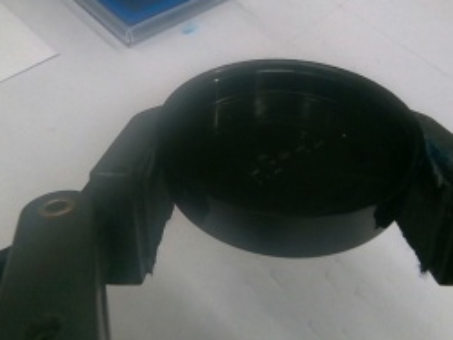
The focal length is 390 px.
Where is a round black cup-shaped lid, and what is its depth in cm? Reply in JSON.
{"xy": [292, 143], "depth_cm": 11.4}
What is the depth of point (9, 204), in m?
0.151
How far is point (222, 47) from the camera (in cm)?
23.5
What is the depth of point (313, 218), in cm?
7.5
